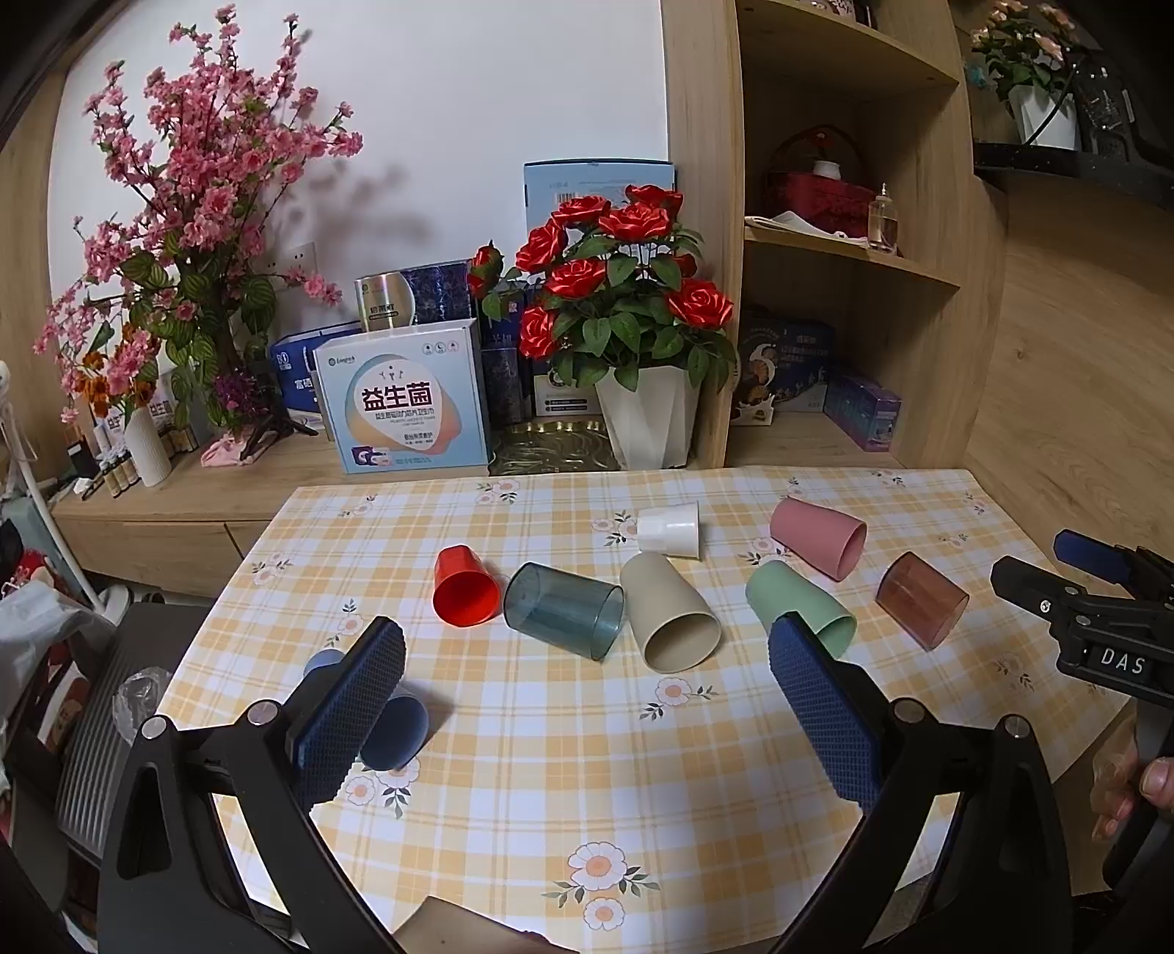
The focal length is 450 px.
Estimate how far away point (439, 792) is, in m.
0.275
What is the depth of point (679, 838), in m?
0.243
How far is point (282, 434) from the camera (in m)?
0.896
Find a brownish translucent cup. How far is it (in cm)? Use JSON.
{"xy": [915, 594], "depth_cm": 35.6}
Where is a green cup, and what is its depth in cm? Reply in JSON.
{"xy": [776, 591], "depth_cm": 38.0}
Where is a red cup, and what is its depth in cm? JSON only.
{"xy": [467, 597], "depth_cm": 44.2}
